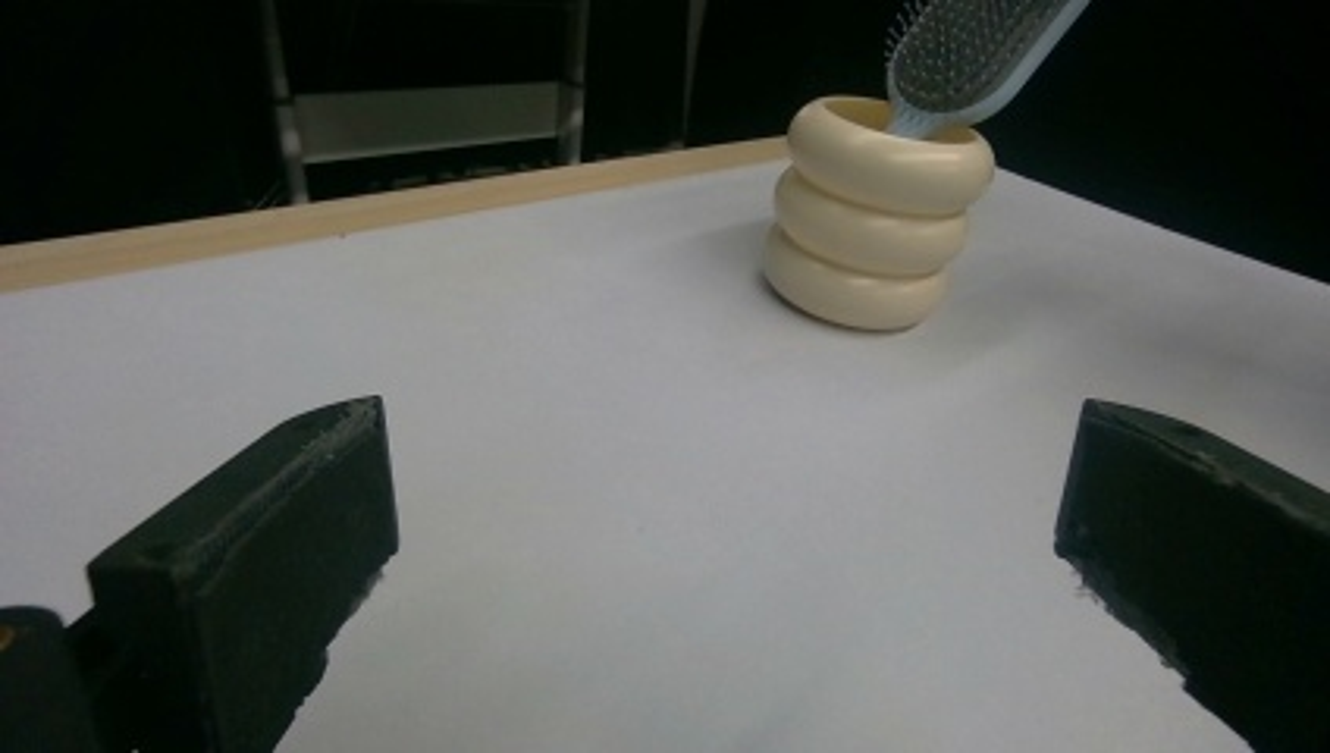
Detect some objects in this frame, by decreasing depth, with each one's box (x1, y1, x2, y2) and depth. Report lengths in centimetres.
- metal rack: [263, 0, 590, 204], 157.9 cm
- gray hair brush: [888, 0, 1088, 138], 33.1 cm

